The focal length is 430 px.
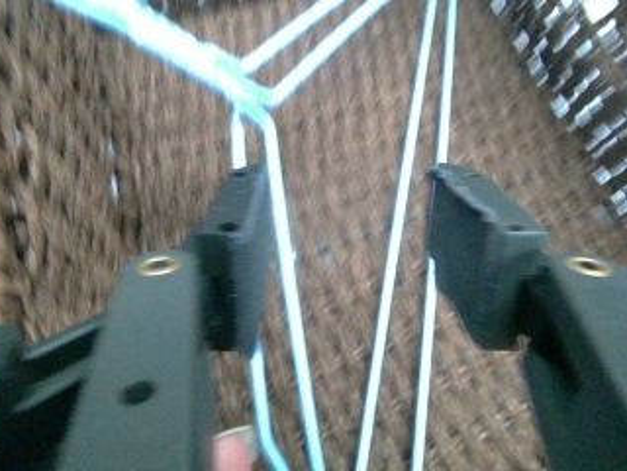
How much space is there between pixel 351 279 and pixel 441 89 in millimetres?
129

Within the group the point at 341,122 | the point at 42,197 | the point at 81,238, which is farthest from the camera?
the point at 341,122

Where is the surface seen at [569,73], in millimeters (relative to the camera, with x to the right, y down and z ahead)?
(141, -89, 229)

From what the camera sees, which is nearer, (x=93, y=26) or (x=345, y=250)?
(x=345, y=250)

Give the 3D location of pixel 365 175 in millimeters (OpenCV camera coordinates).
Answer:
(28, -32, 224)

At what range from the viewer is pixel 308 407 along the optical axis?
180mm

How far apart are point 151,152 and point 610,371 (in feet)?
0.709

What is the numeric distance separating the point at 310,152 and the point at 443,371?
0.127 metres

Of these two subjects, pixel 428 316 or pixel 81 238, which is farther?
pixel 428 316

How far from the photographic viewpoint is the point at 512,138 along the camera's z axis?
9.41 inches

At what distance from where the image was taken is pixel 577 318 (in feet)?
0.199

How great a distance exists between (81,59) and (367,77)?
0.148 m

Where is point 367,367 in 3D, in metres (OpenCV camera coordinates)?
(0.024, 0.059, 0.188)

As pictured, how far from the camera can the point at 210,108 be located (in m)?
0.233

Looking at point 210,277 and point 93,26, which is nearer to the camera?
point 210,277

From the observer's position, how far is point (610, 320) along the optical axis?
2.34 inches

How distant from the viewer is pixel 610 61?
0.672ft

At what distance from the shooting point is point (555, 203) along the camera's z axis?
8.90 inches

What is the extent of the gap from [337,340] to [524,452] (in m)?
0.092

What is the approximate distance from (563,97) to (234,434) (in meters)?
0.245

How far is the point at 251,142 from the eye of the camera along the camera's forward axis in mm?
226

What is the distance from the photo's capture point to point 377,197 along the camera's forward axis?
0.720 ft

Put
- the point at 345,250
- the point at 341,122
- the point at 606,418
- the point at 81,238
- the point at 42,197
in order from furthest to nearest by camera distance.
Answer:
the point at 341,122
the point at 345,250
the point at 81,238
the point at 42,197
the point at 606,418
